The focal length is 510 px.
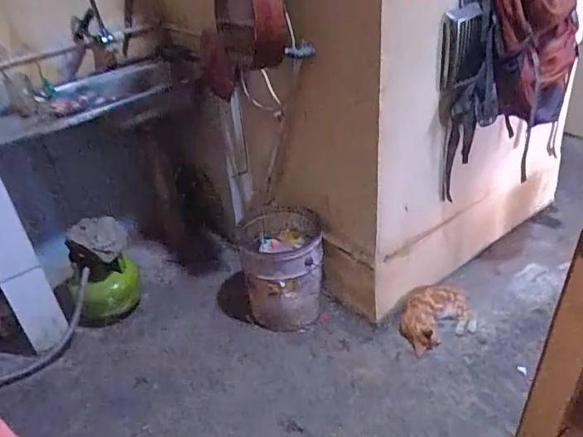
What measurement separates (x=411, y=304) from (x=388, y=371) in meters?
0.267

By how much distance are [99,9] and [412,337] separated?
147.8 centimetres

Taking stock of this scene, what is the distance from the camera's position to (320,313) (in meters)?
1.837

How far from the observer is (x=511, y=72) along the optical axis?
153.6 cm

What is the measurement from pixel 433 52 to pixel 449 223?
24.59 inches

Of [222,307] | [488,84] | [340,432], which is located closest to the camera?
[340,432]

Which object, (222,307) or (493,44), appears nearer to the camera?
(493,44)

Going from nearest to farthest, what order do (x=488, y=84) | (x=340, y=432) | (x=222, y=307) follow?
(x=340, y=432) < (x=488, y=84) < (x=222, y=307)

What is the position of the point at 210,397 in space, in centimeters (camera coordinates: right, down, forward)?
(-25.0, 55.5, 158.7)

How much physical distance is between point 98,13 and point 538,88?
1443mm

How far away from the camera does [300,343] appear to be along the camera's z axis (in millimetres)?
1720

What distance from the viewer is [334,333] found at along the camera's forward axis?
1734mm

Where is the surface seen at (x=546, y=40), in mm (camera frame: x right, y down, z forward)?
(755, -529, 1520)

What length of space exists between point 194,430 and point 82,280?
0.577 meters

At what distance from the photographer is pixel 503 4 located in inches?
63.20

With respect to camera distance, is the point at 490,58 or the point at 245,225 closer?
the point at 490,58

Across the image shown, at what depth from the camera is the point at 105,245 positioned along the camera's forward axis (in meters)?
1.598

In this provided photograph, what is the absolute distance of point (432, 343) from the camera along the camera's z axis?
5.340 ft

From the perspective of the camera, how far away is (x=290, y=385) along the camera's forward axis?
156.9 cm

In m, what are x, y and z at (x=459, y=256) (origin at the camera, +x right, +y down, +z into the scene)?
(0.691, 0.155, 2.113)

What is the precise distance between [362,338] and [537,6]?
115.2 centimetres

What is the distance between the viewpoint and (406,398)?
1.504 m

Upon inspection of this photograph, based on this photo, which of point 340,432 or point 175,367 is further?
point 175,367
